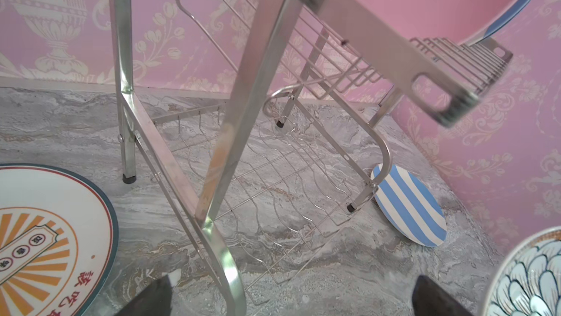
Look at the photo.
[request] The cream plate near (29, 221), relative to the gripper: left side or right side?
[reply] left
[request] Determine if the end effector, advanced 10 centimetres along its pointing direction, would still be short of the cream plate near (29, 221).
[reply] yes
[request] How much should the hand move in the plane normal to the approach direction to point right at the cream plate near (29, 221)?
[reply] 28.5 centimetres to the left and 10.0 centimetres down
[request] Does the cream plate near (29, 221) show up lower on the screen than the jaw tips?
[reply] no
